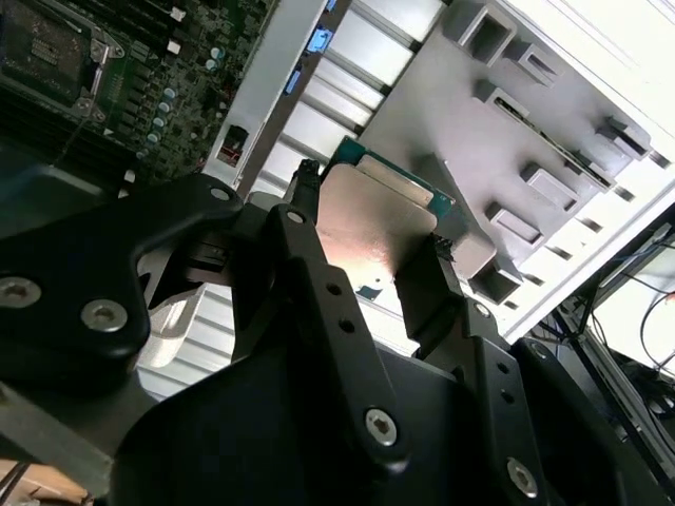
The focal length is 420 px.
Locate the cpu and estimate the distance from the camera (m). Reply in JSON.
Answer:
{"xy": [374, 226], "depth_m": 0.146}

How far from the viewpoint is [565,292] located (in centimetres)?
46.4

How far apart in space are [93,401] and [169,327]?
0.222 metres

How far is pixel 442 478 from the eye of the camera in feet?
0.217

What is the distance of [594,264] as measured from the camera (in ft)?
1.452

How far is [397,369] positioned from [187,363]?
496 millimetres

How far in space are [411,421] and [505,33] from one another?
0.295 metres

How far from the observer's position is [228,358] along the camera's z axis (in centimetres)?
52.1

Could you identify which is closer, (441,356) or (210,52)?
(441,356)

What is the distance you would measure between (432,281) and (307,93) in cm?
26.2

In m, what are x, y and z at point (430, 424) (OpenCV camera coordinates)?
(0.017, 0.031, 0.075)

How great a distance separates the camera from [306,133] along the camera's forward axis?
36.6cm

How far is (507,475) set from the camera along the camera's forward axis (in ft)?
0.213

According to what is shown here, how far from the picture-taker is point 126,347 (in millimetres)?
61

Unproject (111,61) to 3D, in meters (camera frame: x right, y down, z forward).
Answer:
(-0.170, -0.144, 0.314)

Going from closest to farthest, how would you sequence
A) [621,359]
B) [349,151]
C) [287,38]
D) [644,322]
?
[349,151] → [287,38] → [644,322] → [621,359]

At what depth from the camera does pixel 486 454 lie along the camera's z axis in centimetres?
6.8

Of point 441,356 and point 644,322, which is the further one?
point 644,322
